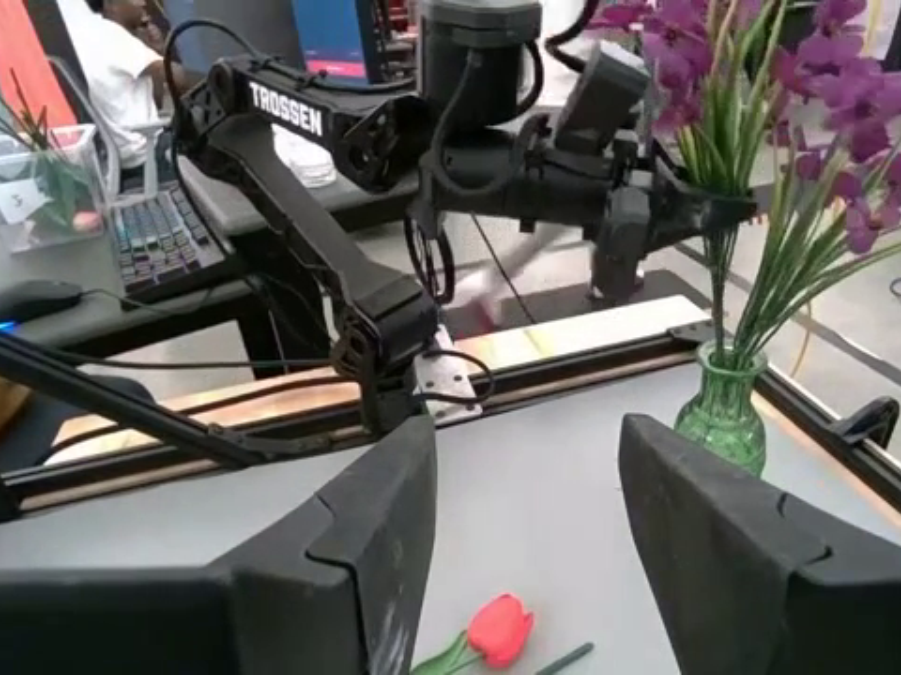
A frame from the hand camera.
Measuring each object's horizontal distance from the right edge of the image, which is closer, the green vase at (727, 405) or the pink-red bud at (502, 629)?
the green vase
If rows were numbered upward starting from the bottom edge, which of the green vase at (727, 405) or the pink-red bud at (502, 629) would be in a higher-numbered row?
the green vase
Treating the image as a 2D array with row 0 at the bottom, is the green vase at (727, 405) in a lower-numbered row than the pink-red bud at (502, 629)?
no
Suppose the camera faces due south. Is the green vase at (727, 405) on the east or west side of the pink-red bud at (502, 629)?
west
